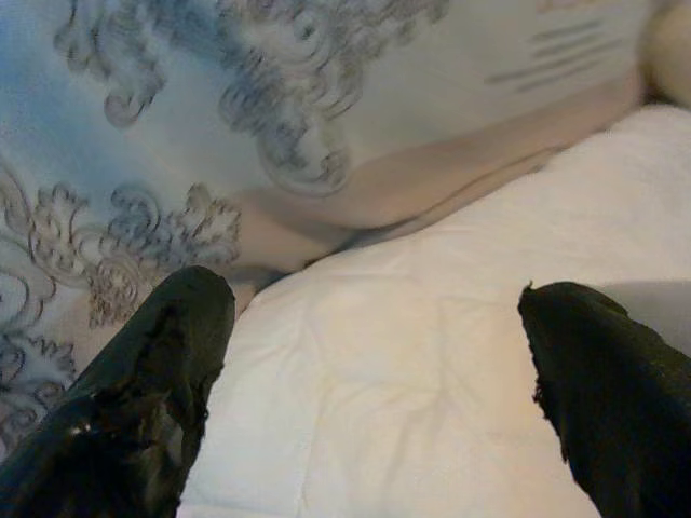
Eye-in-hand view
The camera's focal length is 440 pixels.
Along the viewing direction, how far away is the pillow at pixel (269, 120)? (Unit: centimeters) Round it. 33
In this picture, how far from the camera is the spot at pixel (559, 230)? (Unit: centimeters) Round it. 53
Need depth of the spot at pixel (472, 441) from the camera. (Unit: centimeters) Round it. 31
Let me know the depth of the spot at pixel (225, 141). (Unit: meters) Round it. 0.31
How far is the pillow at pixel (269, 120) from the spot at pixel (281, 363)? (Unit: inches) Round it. 7
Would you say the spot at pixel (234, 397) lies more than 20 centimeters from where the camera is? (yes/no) yes
